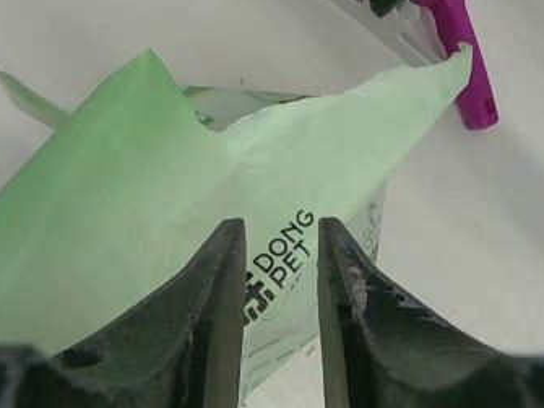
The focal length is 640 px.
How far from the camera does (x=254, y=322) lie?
0.658ft

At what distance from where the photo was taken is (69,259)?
0.579 ft

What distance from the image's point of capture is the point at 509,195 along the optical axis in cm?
50.9

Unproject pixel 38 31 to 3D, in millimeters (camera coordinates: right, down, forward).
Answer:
(-166, -122, 444)

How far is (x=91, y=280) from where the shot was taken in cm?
18.0

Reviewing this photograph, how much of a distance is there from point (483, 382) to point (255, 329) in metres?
0.168

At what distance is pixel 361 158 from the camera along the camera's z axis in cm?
25.4

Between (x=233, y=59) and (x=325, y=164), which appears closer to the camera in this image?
(x=325, y=164)

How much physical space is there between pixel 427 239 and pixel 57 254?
0.348m

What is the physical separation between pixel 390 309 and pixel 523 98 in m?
0.511

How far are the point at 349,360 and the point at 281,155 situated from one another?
0.161 metres

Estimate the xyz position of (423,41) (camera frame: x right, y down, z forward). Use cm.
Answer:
(12.8, -13.8, 52.5)

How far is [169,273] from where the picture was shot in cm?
19.9

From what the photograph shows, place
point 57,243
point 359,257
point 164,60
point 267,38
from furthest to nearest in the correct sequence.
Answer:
point 267,38, point 164,60, point 57,243, point 359,257

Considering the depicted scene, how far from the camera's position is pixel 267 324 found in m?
0.208

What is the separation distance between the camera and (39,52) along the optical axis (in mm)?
439

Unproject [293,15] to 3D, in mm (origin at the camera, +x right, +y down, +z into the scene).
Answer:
(17, -154, 508)

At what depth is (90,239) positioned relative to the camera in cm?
18.1

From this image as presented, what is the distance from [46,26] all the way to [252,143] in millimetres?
282

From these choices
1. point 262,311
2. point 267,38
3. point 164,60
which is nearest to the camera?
point 262,311

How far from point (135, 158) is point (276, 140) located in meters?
0.063

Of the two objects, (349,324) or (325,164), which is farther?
(325,164)

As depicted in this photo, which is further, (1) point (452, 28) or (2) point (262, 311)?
(1) point (452, 28)
